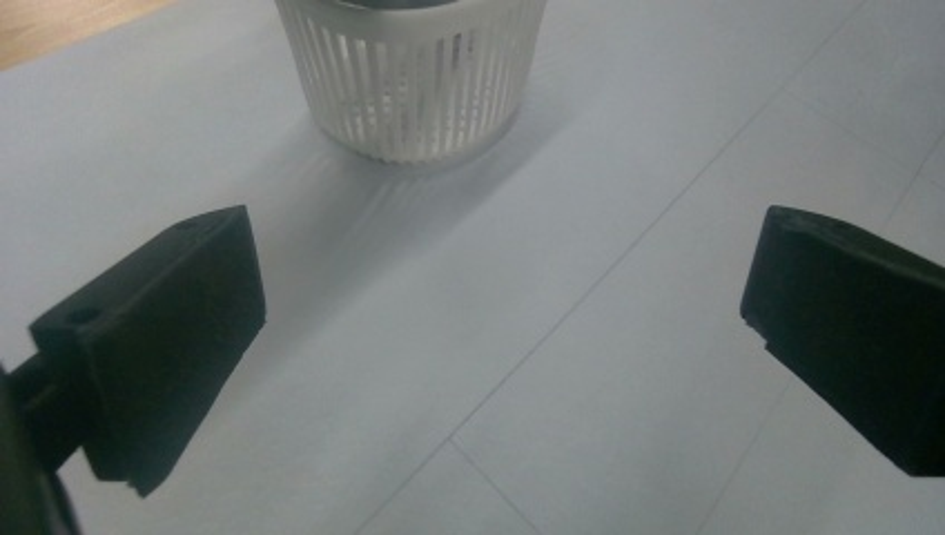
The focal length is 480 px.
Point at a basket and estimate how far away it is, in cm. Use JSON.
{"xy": [415, 72], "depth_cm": 19.2}
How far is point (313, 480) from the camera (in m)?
0.18
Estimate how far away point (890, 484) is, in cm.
19.7
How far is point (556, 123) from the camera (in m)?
0.28
